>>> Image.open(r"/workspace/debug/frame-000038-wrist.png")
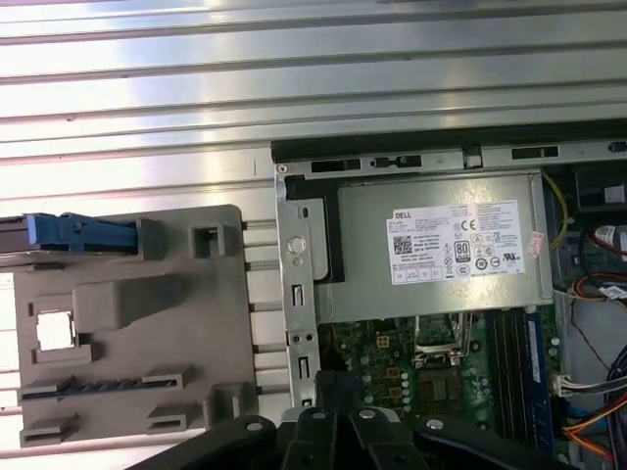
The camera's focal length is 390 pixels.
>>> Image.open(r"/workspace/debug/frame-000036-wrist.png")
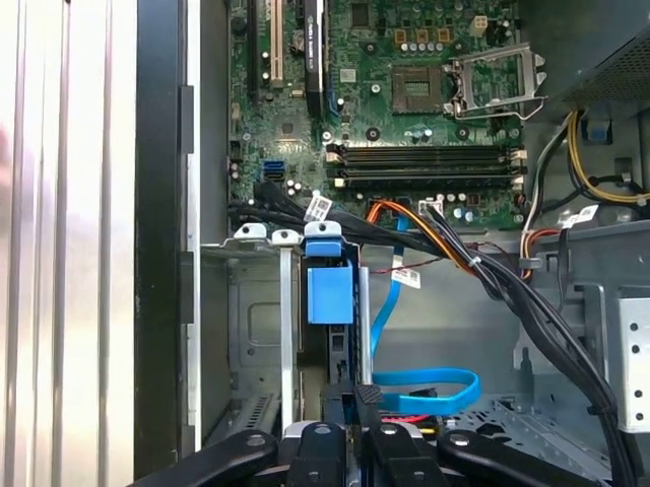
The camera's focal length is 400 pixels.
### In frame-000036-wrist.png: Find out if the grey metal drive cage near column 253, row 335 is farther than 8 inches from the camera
Yes.

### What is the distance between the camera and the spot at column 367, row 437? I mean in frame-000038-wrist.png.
The camera is 4 inches from the spot at column 367, row 437.

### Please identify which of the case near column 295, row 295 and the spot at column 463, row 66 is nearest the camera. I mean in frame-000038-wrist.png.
The closer one is the case near column 295, row 295.

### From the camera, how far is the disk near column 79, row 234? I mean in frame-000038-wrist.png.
I'd estimate 10 inches.

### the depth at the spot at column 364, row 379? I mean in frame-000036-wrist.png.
It's 8 inches away.

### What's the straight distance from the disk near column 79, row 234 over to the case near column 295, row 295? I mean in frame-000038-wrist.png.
Around 6 inches, point to point.

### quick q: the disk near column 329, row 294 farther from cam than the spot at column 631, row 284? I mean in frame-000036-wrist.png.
No.

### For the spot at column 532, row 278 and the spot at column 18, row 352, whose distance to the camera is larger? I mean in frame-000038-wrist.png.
I think the spot at column 18, row 352.

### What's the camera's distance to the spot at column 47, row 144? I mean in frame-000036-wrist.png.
The spot at column 47, row 144 sits about 14 inches away.

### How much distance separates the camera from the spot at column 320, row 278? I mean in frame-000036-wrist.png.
About 7 inches.

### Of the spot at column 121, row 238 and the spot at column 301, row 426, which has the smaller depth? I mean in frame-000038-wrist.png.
The spot at column 301, row 426 is nearer.

